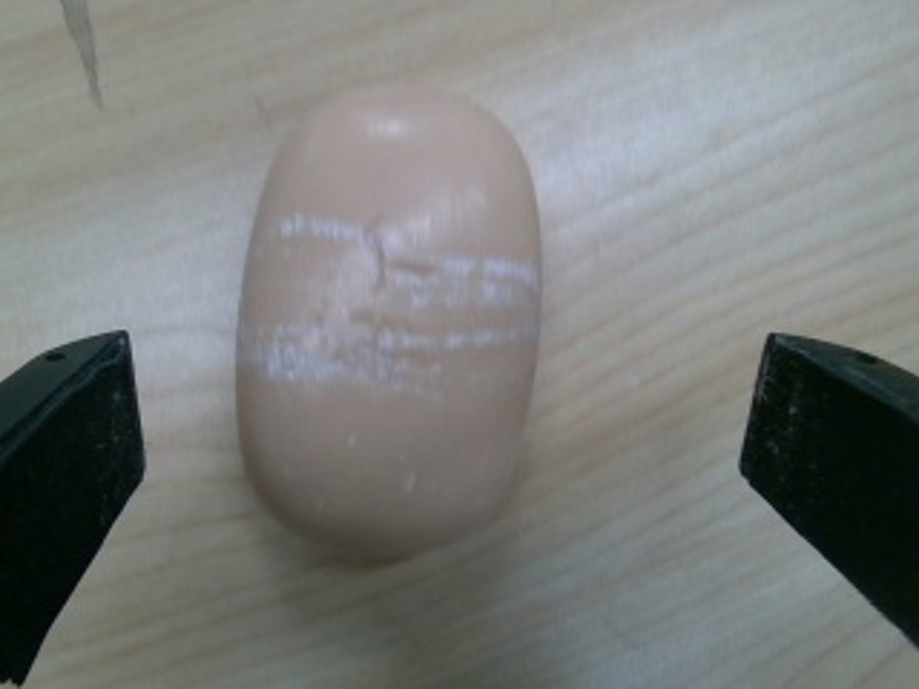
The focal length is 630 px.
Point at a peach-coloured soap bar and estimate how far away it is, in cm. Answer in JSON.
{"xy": [392, 294], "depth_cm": 11.1}
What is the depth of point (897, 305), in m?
0.135
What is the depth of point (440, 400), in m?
0.110
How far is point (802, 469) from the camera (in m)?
0.083
